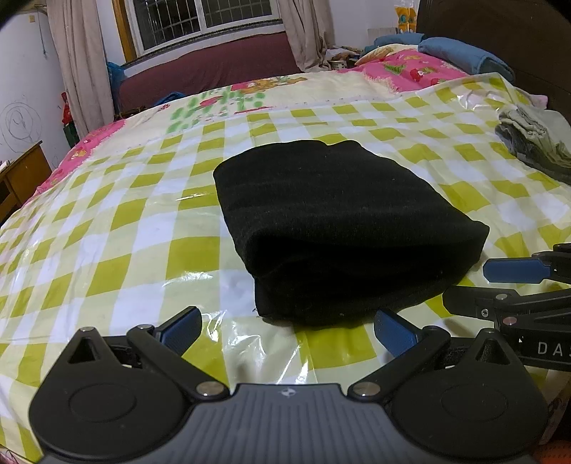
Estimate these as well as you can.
How far from the camera would you say the point at (458,273) is? In meters, please.
Answer: 0.187 m
What is the Euclidean distance between the point at (379,396) and the point at (260,375)? In meters, please.
Answer: 0.120 m
Give me the range from the camera to the point at (379,396). In meters, please.
Answer: 0.056 m
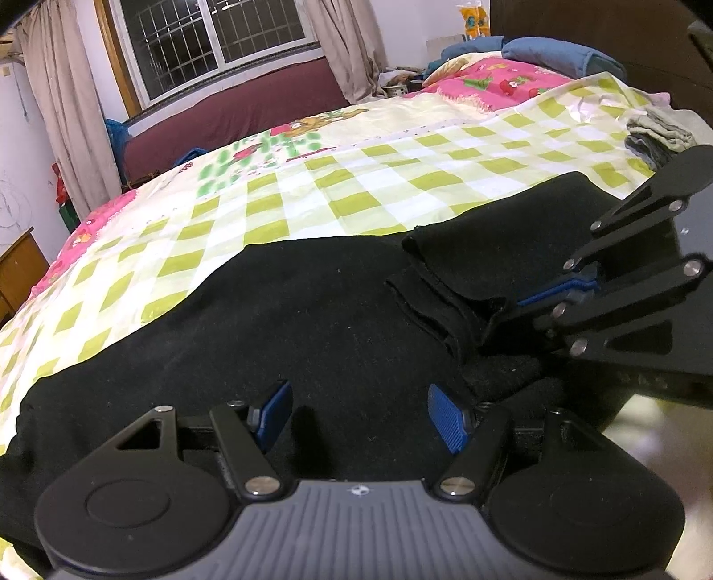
How far from the camera would you say the point at (467,307) is? In meters, please.
Answer: 0.180 m
What is the Euclidean distance between the point at (118,381) and the point at (132,300)? In meters, please.
Answer: 0.140 m
Give me the range from the camera to the point at (129,452). In meters, please.
Answer: 0.061 m
